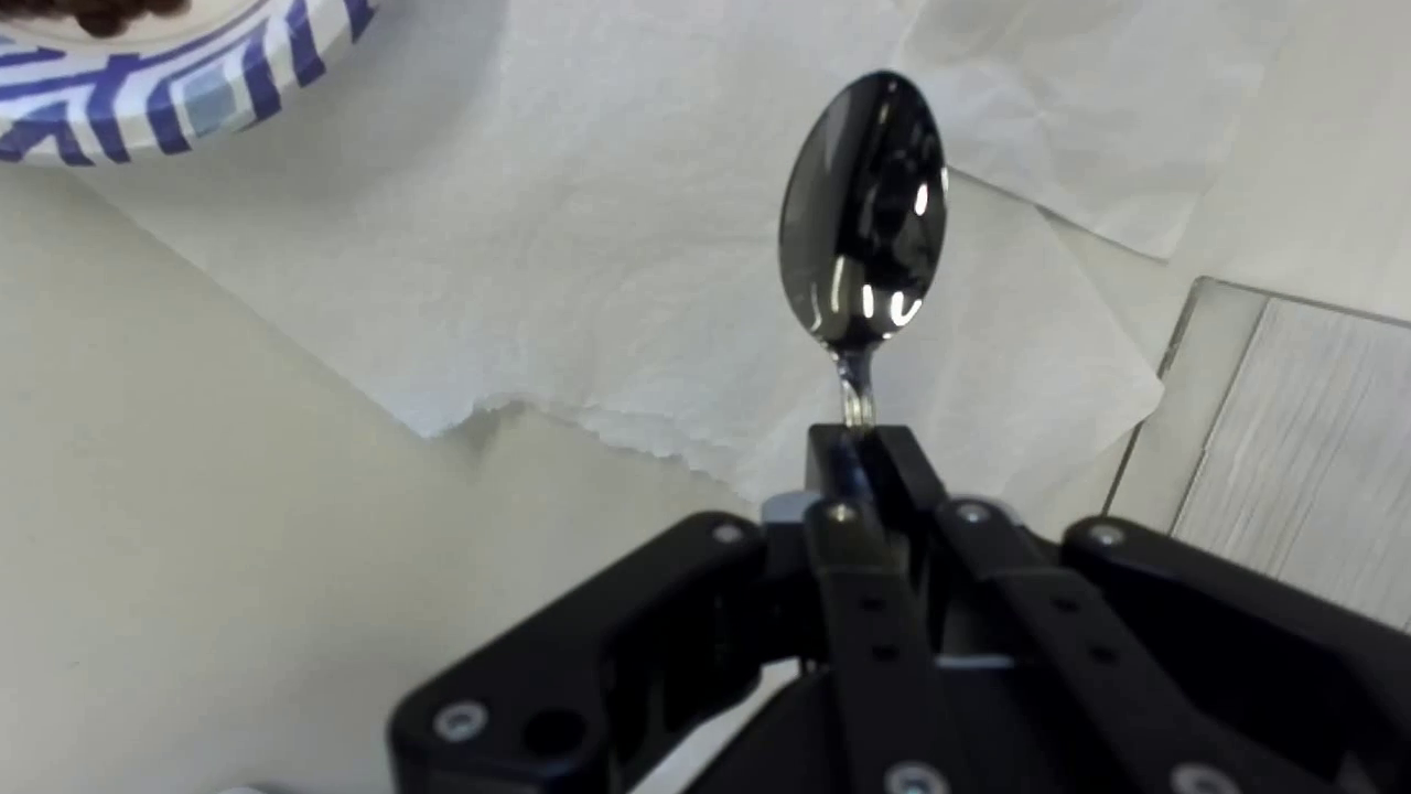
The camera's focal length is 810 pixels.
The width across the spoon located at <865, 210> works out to 0.033 m.
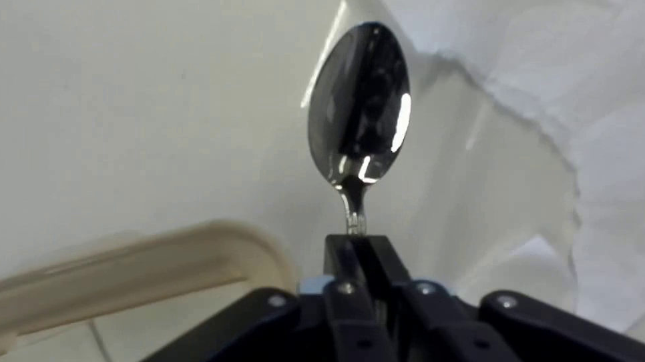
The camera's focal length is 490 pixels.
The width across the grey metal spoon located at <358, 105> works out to 0.034 m.
